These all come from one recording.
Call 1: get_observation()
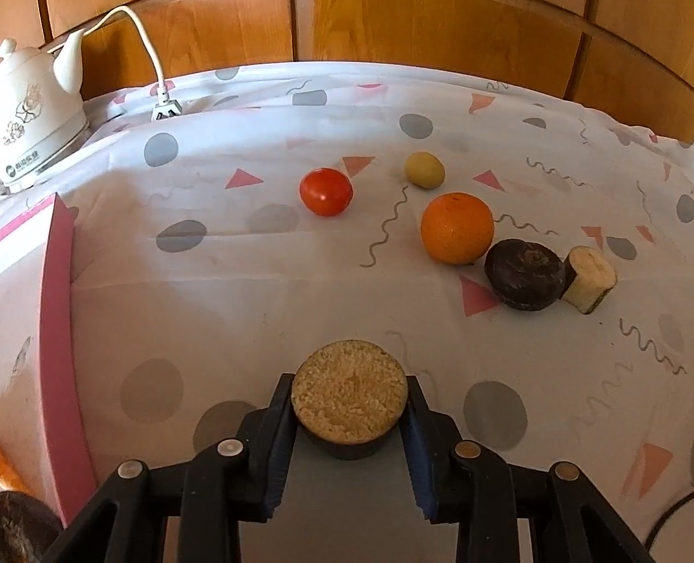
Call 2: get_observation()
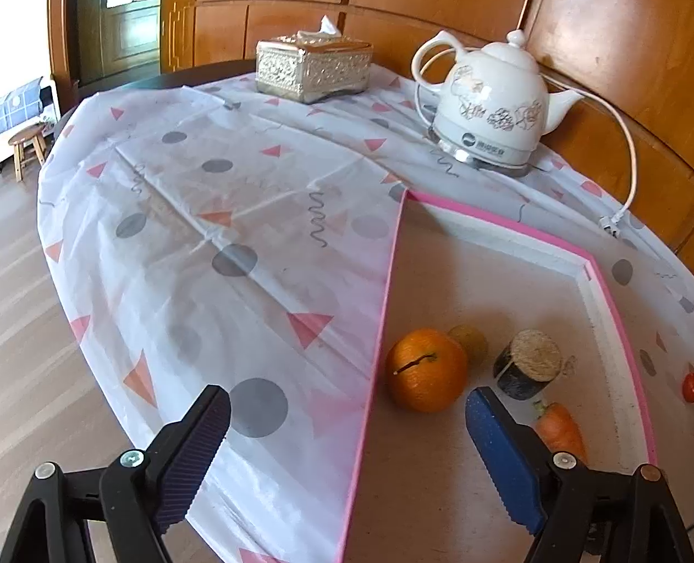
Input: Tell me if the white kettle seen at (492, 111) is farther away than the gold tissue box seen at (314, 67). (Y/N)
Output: N
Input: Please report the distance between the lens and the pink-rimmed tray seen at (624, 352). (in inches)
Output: about 7.1 inches
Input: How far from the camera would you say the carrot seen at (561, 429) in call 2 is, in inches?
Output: about 5.7 inches
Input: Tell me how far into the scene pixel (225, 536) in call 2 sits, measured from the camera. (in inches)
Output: about 4.7 inches
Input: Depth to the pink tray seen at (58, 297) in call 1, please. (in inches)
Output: about 5.0 inches
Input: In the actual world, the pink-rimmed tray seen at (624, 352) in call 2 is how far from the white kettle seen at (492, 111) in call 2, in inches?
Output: about 11.9 inches
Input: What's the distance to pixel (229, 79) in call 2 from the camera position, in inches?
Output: about 20.9 inches
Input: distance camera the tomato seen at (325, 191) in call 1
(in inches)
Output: about 7.2 inches
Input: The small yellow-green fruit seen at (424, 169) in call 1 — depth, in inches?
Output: about 8.4 inches
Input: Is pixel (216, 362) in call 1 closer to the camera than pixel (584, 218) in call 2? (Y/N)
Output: Y
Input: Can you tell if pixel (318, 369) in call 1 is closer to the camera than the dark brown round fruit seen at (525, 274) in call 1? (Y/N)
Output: Y
